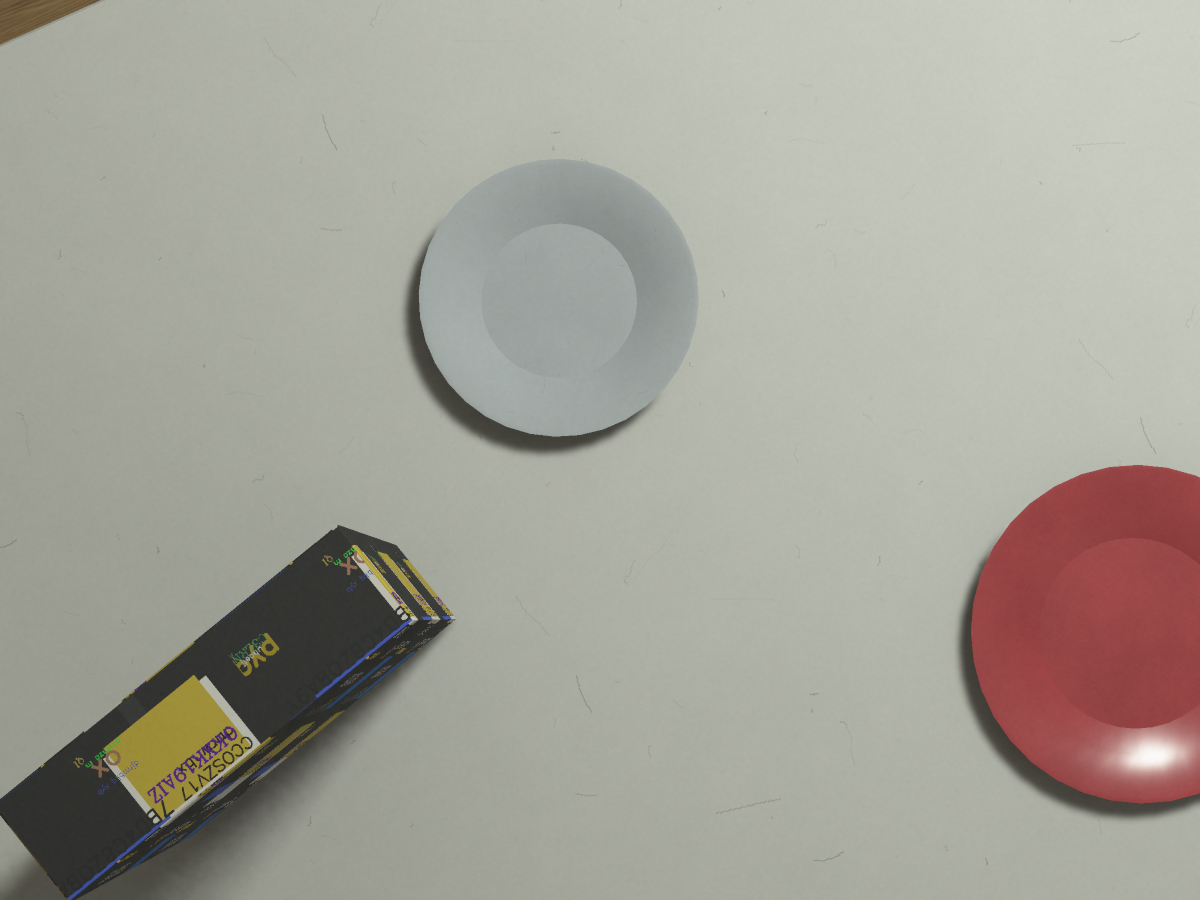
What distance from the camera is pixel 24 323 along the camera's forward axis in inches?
50.43

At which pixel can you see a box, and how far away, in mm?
[225, 710], 975 mm

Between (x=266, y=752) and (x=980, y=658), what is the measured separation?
0.427m

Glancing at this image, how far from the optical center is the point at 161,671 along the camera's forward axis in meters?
0.976

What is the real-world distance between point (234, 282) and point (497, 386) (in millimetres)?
167

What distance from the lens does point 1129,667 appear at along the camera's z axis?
1.263m

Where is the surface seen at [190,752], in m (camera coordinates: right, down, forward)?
(-0.182, 0.134, 0.974)

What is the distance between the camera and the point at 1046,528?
1.260 m

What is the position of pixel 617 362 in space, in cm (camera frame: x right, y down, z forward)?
(1.0, -5.1, 127.3)

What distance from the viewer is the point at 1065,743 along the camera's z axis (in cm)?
125.2

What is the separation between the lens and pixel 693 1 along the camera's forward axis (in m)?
1.296

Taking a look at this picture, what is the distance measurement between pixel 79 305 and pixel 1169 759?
2.238ft

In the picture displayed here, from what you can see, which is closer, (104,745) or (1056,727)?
(104,745)

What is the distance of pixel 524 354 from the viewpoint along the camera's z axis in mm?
1276

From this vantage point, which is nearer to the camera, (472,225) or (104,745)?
(104,745)

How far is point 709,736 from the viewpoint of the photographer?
1264 mm

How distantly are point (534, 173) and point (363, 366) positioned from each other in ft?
0.492

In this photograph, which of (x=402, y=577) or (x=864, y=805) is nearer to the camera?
(x=402, y=577)
